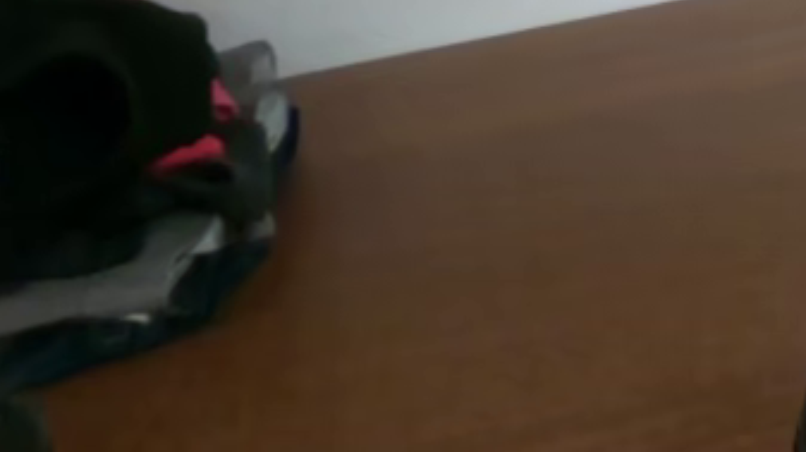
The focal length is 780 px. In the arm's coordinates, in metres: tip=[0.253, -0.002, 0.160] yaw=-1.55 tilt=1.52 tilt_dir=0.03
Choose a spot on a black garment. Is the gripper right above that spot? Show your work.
Black garment: pixel (51, 68)
Spot straight below the gripper: below the picture
Error right in the picture: about -0.163 m
Error up in the picture: about 0.226 m
Picture right, in the arm's axes = (cos(yaw), sin(yaw)) = (cos(-1.55), sin(-1.55)) = (0.021, -1.000)
Picture up, in the arm's axes = (-sin(yaw), cos(yaw)) = (1.000, 0.021)
Move = error right * picture right + error up * picture up = -0.163 * (0.021, -1.000) + 0.226 * (1.000, 0.021) = (0.223, 0.168) m
Target = tip + move = (0.253, -0.002) + (0.223, 0.168) = (0.476, 0.166) m
Length of the move = sqrt(0.223^2 + 0.168^2) = 0.279 m
Lined up (within 0.02 m)? 0.279 >= 0.02, so no
